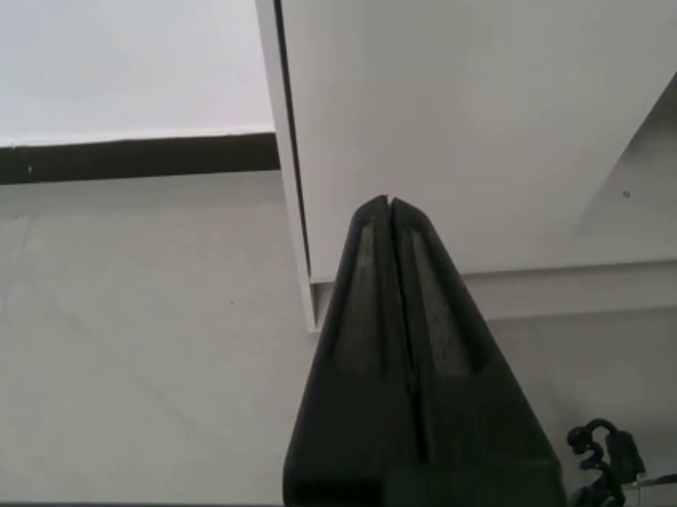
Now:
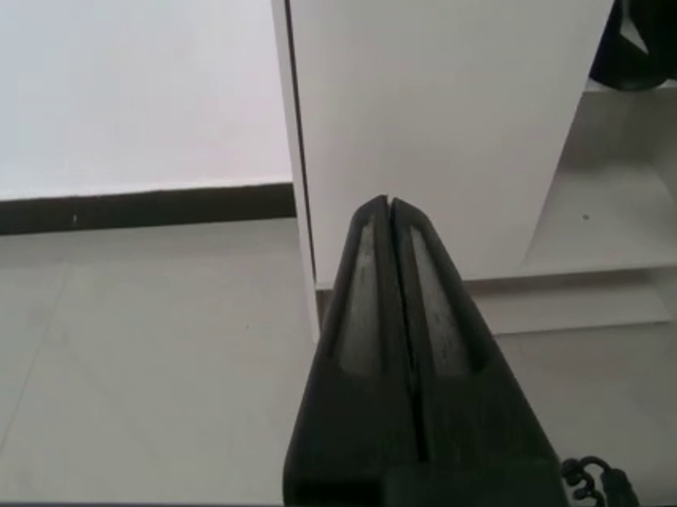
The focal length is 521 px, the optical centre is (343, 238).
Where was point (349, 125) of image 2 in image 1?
[357, 109]
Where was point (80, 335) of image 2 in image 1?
[42, 311]
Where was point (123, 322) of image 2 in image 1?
[90, 297]
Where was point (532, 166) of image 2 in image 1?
[587, 158]
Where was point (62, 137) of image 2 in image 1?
[1, 78]
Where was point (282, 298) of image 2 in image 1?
[271, 271]
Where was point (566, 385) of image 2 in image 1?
[583, 378]
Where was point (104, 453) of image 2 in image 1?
[73, 451]
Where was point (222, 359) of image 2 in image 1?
[203, 342]
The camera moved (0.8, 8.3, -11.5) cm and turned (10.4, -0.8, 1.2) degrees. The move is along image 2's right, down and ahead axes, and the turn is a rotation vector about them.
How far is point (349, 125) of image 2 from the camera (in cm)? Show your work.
In image 1: (357, 109)
Lens distortion: small
Without the rotation = (357, 109) rotated by (-10.4, 0.8, -1.2) degrees = (362, 206)
Parallax in y = 206 − 125 = 81 px
Pixels from centre = 206 − 238 = -32 px
Depth = (focal length × move down − pixels from centre × move ahead) / parallax = (521 × 8.3 − (-32) × (-11.5)) / 81 = (4324.3 − 368) / 81 = 3956.3 / 81 = 48.8 cm
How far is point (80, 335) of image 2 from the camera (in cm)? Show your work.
In image 1: (42, 311)
Lens distortion: small
Without the rotation = (42, 311) rotated by (-10.4, 0.8, -1.2) degrees = (41, 417)
Parallax in y = 417 − 335 = 82 px
Pixels from centre = 417 − 238 = 179 px
Depth = (focal length × move down − pixels from centre × move ahead) / parallax = (521 × 8.3 − 179 × (-11.5)) / 82 = (4324.3 − (-2058.5)) / 82 = 6382.8 / 82 = 77.8 cm
